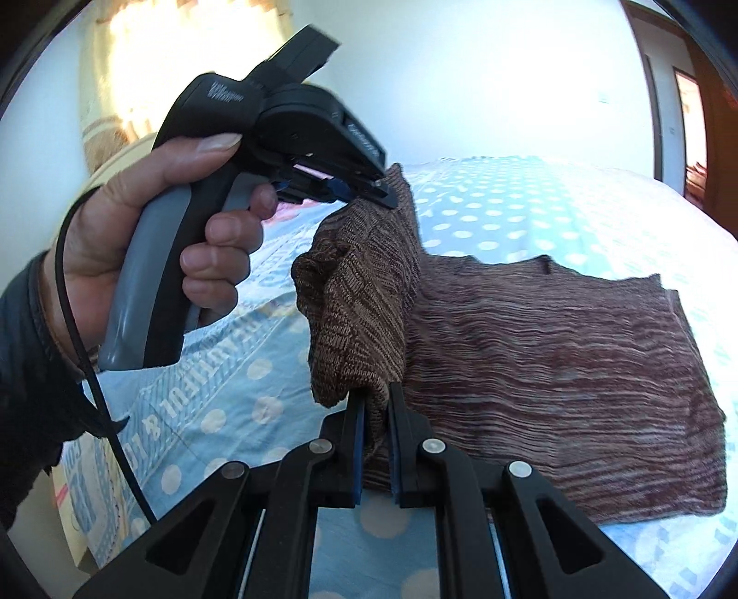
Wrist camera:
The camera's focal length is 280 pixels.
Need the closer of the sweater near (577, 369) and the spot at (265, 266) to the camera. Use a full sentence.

Depth-wise, of the sweater near (577, 369) and the spot at (265, 266), the nearer is the sweater near (577, 369).

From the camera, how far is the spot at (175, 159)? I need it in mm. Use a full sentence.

Measured from the camera, the spot at (175, 159) is 76 millimetres away.

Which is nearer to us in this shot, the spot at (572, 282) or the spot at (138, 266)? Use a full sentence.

The spot at (572, 282) and the spot at (138, 266) differ in depth, and the closer of them is the spot at (138, 266).

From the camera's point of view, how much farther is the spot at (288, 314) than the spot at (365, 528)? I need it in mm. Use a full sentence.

The spot at (288, 314) is more remote from the camera than the spot at (365, 528) by 203 millimetres.

